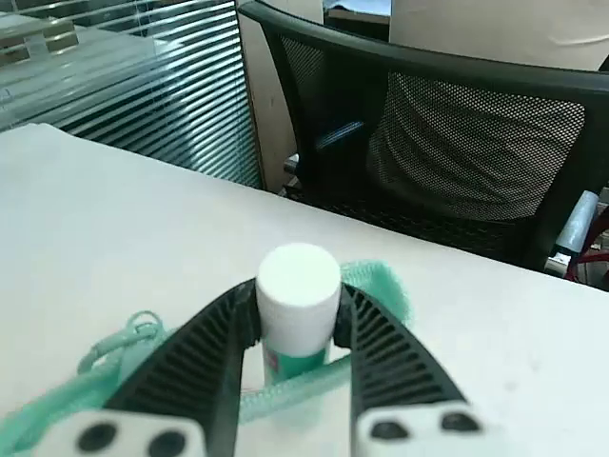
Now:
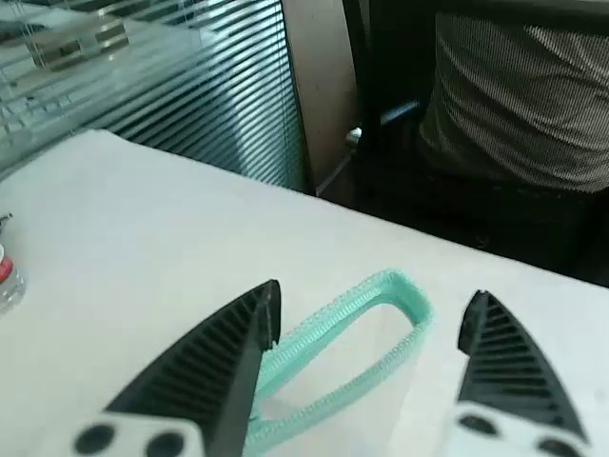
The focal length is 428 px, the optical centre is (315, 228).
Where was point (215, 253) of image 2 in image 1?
[159, 243]
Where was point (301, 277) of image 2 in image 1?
[248, 265]
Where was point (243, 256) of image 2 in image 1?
[188, 246]
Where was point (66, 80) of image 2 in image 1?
[9, 73]
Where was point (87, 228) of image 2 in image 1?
[21, 218]
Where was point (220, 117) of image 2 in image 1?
[173, 122]
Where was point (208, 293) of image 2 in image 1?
[150, 280]
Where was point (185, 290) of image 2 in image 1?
[124, 278]
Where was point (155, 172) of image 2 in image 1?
[99, 167]
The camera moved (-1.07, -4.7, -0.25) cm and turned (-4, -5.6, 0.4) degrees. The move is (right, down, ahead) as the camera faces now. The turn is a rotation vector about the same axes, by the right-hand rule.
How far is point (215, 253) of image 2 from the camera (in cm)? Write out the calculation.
Match in image 1: (159, 243)
Lens distortion: small
Without the rotation = (159, 243) rotated by (4, 5.6, -0.4) degrees = (205, 214)
Disparity in y = 214 - 253 = -39 px
Pixels from centre = 214 - 228 = -14 px
Depth = (focal length × move down - pixels from centre × move ahead) / disparity = (428 × (-4.7) - (-14) × (-0.25)) / (-39) = (-2011.6 - 3.5) / (-39) = -2015.1 / (-39) = 51.7 cm
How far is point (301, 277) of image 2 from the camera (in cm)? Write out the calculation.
Match in image 1: (248, 265)
Lens distortion: small
Without the rotation = (248, 265) rotated by (4, 5.6, -0.4) degrees = (291, 235)
Disparity in y = 235 - 277 = -42 px
Pixels from centre = 235 - 228 = 7 px
Depth = (focal length × move down - pixels from centre × move ahead) / disparity = (428 × (-4.7) - 7 × (-0.25)) / (-42) = (-2011.6 - (-1.75)) / (-42) = -2009.85 / (-42) = 47.9 cm
